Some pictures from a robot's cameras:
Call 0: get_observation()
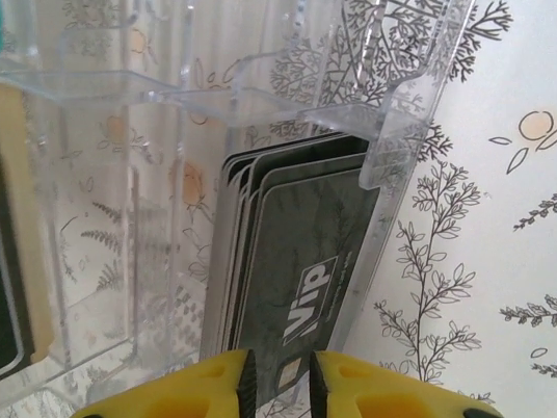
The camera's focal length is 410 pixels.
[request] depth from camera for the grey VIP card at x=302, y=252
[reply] approximately 10.7 centimeters
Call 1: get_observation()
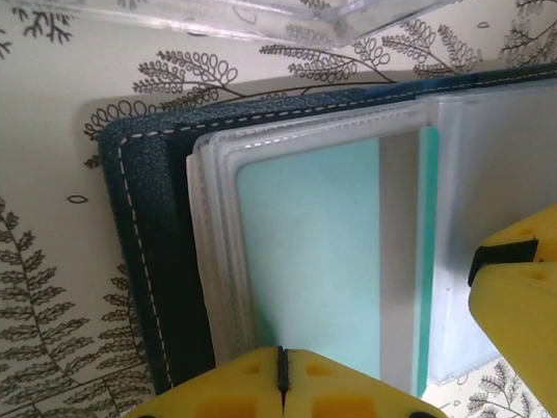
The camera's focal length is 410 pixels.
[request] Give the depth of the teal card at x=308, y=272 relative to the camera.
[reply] approximately 9.4 centimeters
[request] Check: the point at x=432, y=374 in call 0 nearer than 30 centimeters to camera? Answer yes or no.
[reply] yes
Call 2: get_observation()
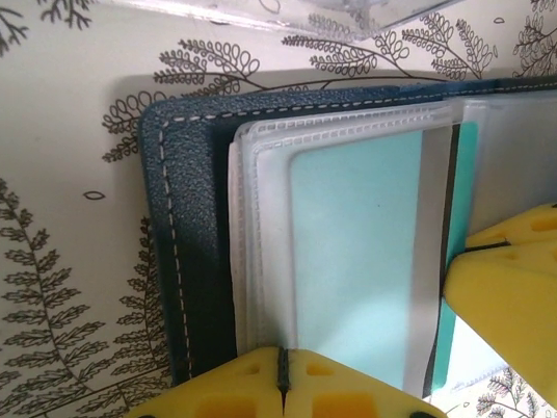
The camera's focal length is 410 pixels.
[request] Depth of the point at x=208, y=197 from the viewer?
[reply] approximately 7.6 centimeters
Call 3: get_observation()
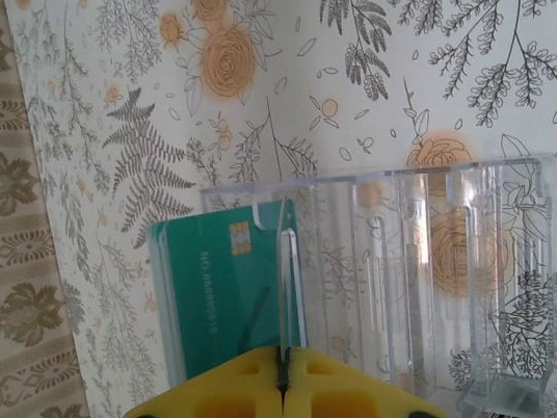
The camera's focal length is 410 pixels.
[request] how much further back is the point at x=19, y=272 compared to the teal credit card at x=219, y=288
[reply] approximately 29.1 centimeters
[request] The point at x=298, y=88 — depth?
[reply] approximately 22.5 centimeters
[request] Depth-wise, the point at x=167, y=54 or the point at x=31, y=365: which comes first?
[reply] the point at x=167, y=54
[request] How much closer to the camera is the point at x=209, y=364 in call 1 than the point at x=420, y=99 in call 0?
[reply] 2.1 centimeters
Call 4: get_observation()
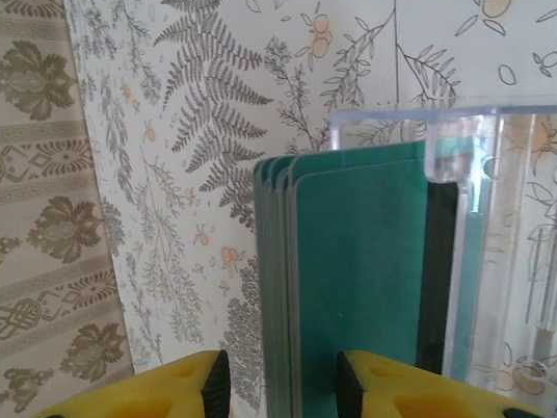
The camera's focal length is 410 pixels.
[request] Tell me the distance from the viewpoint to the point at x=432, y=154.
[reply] approximately 8.9 centimeters
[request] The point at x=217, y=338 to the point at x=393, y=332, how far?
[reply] approximately 24.1 centimeters
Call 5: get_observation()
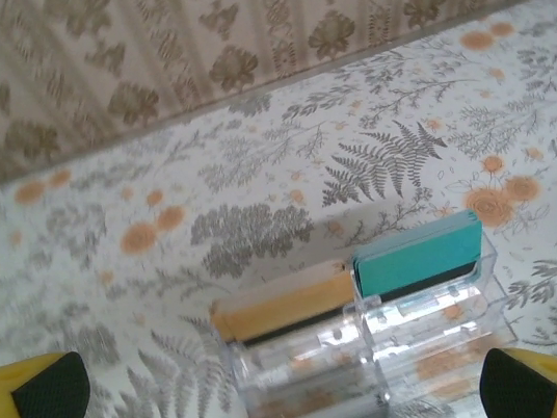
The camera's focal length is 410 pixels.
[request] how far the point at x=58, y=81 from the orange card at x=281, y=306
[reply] approximately 40.5 centimeters
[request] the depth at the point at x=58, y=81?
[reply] approximately 48.1 centimeters
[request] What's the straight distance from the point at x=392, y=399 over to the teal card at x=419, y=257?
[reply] approximately 13.0 centimeters
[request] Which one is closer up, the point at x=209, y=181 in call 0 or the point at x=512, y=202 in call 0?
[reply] the point at x=512, y=202 in call 0
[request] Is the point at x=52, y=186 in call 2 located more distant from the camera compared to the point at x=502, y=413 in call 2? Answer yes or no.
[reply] no
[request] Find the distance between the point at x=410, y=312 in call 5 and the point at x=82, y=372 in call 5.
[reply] approximately 25.1 centimeters
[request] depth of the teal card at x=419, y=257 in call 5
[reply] approximately 27.0 centimeters
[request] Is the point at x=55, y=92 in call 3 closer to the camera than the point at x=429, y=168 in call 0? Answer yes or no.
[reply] no
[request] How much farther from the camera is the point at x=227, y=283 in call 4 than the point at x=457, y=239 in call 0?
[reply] 16.8 centimeters
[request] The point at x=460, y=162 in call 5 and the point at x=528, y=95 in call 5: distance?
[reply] approximately 13.4 centimeters
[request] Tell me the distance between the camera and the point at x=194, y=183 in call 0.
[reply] approximately 17.0 centimeters
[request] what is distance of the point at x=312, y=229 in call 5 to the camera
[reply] approximately 41.9 centimeters
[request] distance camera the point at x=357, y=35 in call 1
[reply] approximately 9.6 centimeters
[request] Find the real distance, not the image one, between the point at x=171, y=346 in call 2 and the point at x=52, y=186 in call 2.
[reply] approximately 3.8 centimeters
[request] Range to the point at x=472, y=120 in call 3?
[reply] approximately 17.7 centimeters
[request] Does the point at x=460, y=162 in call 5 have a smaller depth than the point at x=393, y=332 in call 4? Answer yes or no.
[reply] no
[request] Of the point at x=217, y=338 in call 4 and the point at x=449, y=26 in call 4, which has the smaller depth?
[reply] the point at x=449, y=26 in call 4
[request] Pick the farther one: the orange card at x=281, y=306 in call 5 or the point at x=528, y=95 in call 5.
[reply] the point at x=528, y=95 in call 5
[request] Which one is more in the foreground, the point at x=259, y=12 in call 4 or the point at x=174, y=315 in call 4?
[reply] the point at x=259, y=12 in call 4
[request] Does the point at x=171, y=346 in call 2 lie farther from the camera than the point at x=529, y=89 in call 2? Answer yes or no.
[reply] no
